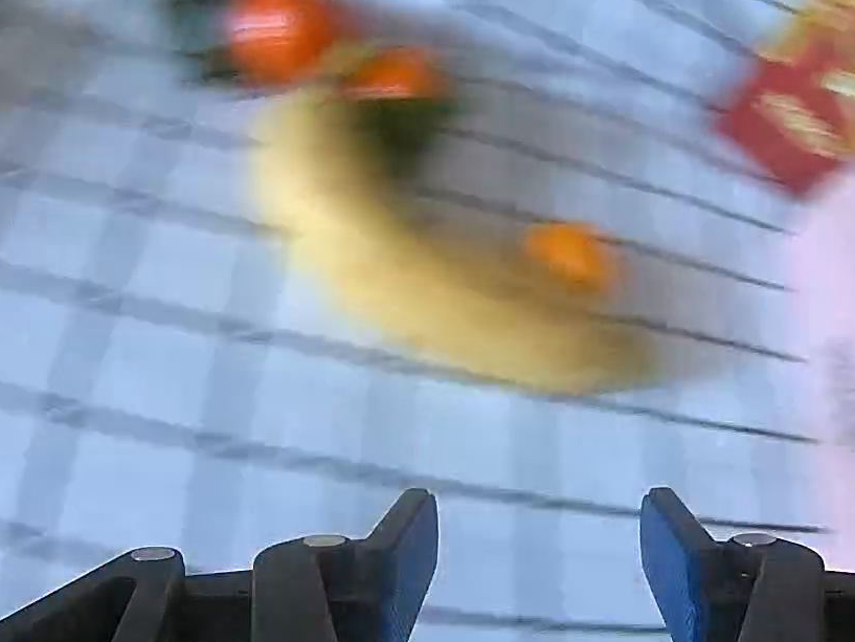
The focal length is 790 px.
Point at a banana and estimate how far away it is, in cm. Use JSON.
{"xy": [466, 303], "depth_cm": 22.3}
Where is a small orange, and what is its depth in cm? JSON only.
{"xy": [285, 24], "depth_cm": 25.7}
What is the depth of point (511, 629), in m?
0.197
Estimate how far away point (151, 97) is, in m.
0.246
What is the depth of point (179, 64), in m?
0.260
